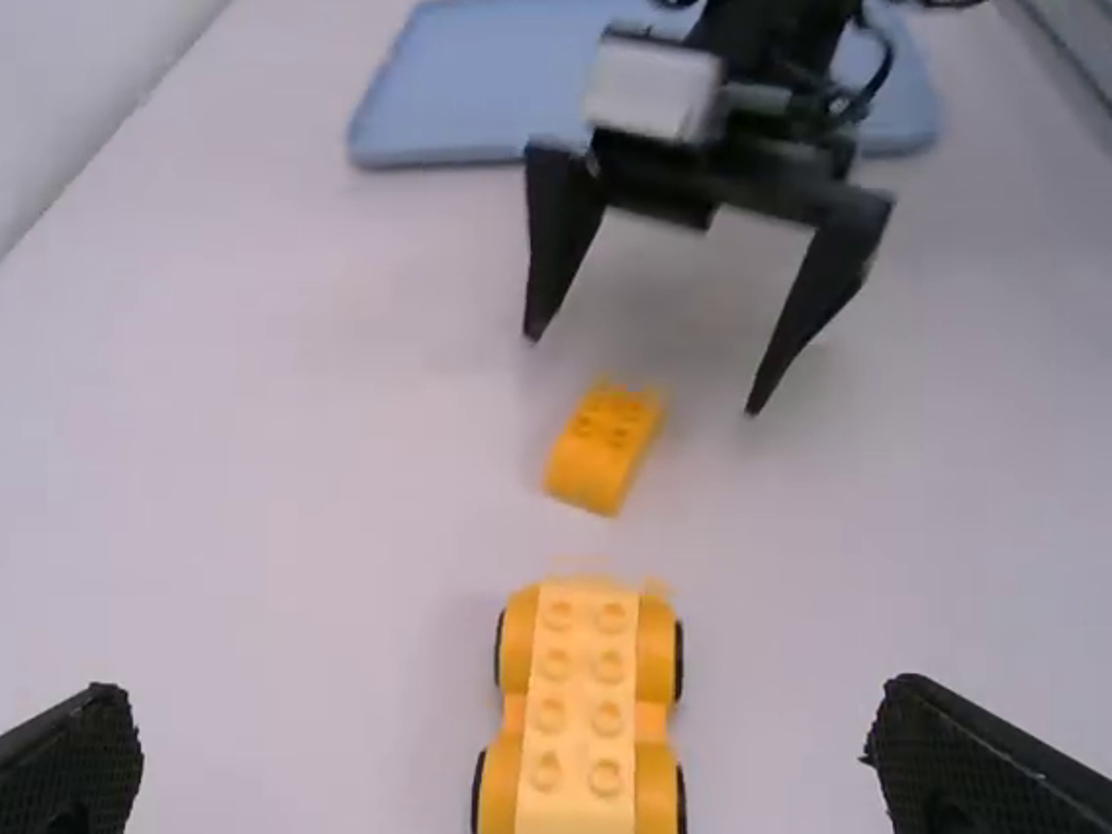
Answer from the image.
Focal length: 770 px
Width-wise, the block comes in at 3 centimetres.
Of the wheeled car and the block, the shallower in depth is the wheeled car.
